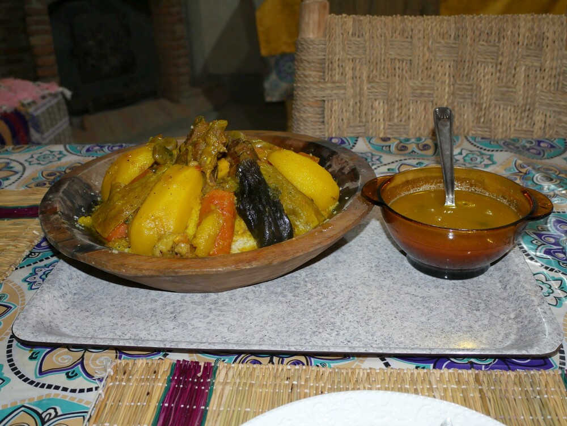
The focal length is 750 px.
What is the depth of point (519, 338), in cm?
58.6
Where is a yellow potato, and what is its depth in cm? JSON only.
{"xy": [165, 207], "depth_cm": 62.0}
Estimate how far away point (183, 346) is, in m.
0.576
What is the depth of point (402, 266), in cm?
67.6
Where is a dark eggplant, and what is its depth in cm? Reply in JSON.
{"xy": [260, 206], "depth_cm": 63.6}
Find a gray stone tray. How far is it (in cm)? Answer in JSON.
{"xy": [307, 307], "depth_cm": 62.3}
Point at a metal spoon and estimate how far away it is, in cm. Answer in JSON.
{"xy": [445, 148], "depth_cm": 69.5}
